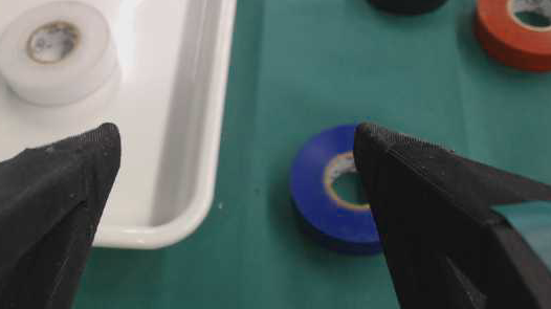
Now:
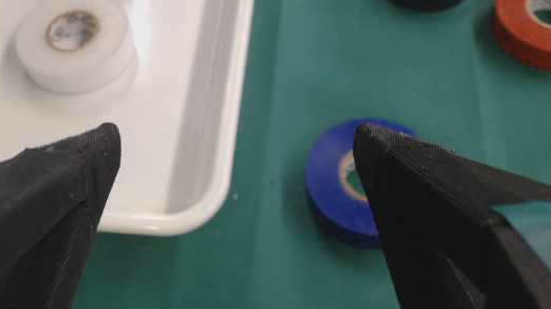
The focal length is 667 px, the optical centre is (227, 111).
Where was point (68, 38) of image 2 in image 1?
[50, 49]
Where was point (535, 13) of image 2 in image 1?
[517, 14]
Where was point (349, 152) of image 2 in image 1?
[333, 159]
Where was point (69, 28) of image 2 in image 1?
[51, 39]
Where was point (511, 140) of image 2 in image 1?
[495, 143]
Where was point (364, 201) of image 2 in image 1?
[350, 208]
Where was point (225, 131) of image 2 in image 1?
[208, 141]
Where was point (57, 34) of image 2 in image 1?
[38, 45]
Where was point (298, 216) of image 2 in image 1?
[283, 224]
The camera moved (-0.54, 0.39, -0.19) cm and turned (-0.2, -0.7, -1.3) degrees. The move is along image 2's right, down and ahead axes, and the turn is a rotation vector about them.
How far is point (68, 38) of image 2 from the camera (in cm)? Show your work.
In image 1: (50, 49)
Lens distortion: small
Corrected for the turn = (50, 49) rotated by (0.2, 0.7, 1.3) degrees = (60, 43)
Disparity in x = 60 - 68 = -8 px, too small to triangulate
Depth by eye ≈ 45.4 cm
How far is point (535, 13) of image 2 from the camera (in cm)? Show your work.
In image 1: (517, 14)
Lens distortion: small
Corrected for the turn = (517, 14) rotated by (0.2, 0.7, 1.3) degrees = (529, 18)
Disparity in x = 529 - 535 = -6 px, too small to triangulate
Depth by eye ≈ 45.3 cm
